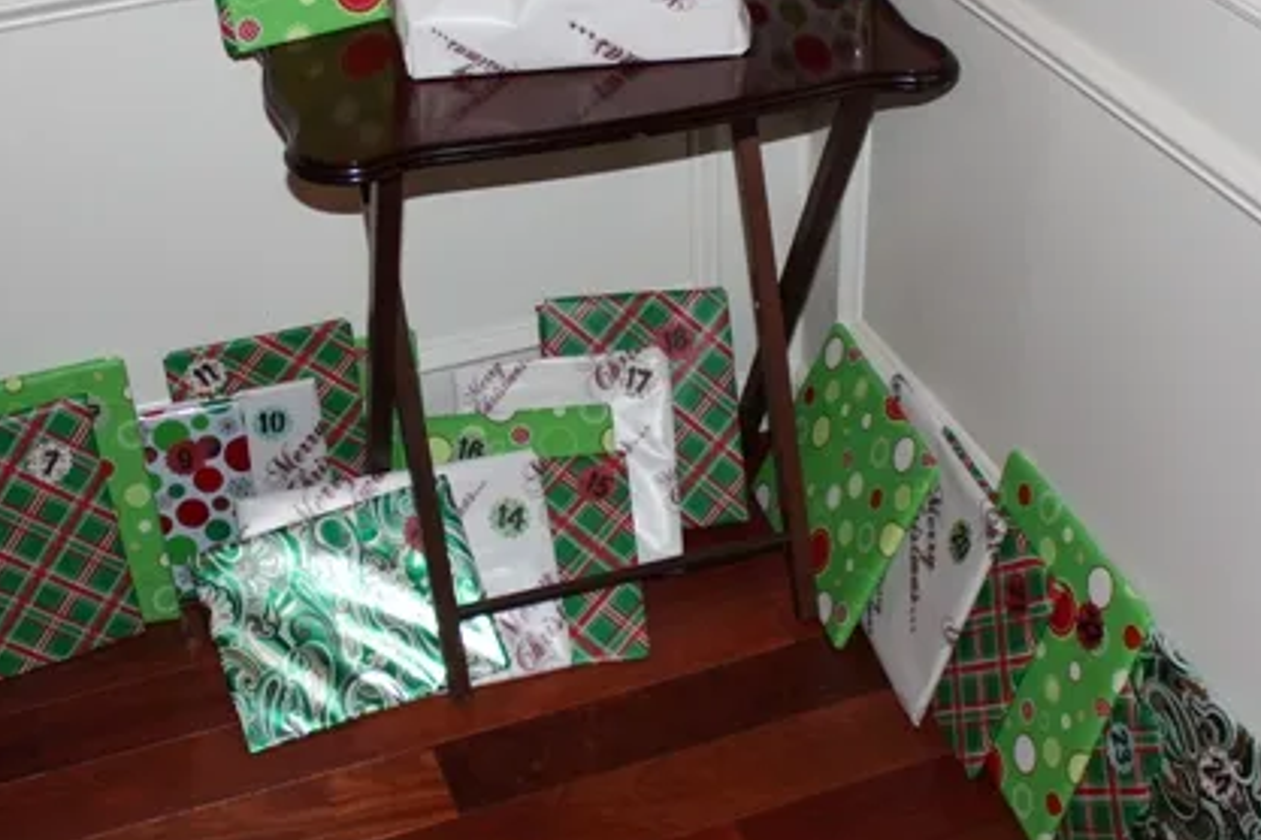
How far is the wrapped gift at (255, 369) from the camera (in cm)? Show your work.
Endpoints: (167, 390), (365, 390)
Real span ≈ 25.0 cm
Span in the image = 365 − 167 = 198 px
Focal length ≈ 1900 px
Depth = focal length × real span ÷ span in the image = 1900 × 25.0 ÷ 198 = 239.9 cm
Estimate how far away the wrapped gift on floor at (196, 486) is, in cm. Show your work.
Endpoints: (149, 410), (190, 595)
Real span ≈ 24.0 cm
Span in the image = √((190 − 149)² + (595 − 410)²) = 189 px
Depth = focal length × real span ÷ span in the image = 1900 × 24.0 ÷ 189 = 241.3 cm
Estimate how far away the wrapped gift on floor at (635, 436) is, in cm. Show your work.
Endpoints: (460, 399), (673, 399)
Real span ≈ 26.6 cm
Span in the image = 673 − 460 = 213 px
Depth = focal length × real span ÷ span in the image = 1900 × 26.6 ÷ 213 = 237.3 cm
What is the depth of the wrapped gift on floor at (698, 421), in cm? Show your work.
Endpoints: (689, 288), (689, 529)
Real span ≈ 31.1 cm
Span in the image = 529 − 288 = 241 px
Depth = focal length × real span ÷ span in the image = 1900 × 31.1 ÷ 241 = 245.2 cm
